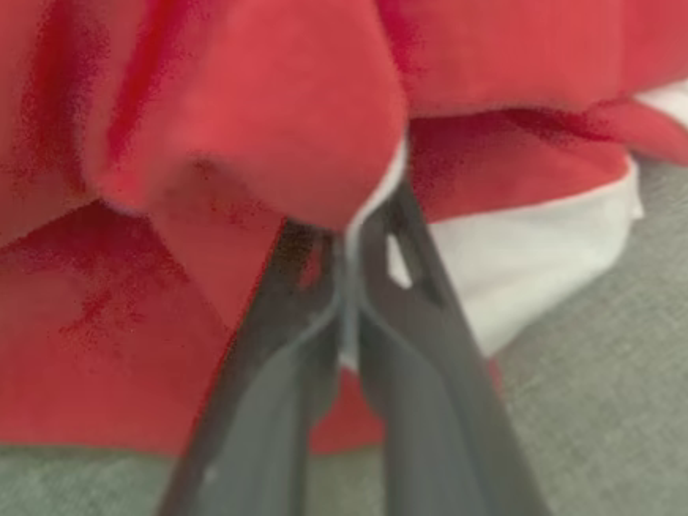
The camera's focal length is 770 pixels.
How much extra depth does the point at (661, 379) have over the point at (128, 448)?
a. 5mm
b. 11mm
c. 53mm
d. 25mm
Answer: d
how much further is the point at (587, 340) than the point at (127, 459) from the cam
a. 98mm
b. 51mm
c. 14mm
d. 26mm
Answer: d
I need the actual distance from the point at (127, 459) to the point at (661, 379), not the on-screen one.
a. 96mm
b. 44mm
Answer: a
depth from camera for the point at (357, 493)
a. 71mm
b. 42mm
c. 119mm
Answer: c
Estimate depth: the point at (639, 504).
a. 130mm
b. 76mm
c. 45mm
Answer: a
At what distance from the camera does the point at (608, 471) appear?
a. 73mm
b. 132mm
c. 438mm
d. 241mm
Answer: b
